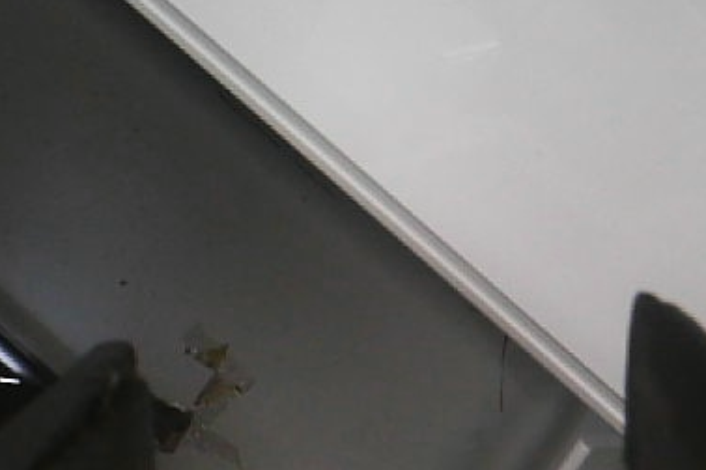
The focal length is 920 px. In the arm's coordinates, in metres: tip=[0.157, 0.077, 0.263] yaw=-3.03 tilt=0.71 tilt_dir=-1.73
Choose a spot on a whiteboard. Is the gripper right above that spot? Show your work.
Whiteboard: at (613, 4)
Spot straight below the gripper: (205, 453)
Offset right in the picture ≈ 0.132 m
Offset up in the picture ≈ 0.160 m
Picture right, in the arm's axes = (cos(yaw), sin(yaw)) = (cos(-3.03), sin(-3.03)) = (-0.994, -0.111)
Picture up, in the arm's axes = (-sin(yaw), cos(yaw)) = (0.111, -0.994)
Move = offset right × picture right + offset up × picture up = 0.132 × (-0.994, -0.111) + 0.160 × (0.111, -0.994) = (-0.113, -0.174) m
New position = tip + move = (0.157, 0.077) + (-0.113, -0.174) = (0.044, -0.097) m
Length of the move = √((-0.113)² + (-0.174)²) = 0.207 m
Lined up (within 0.02 m)? 0.207 ≥ 0.02, so no
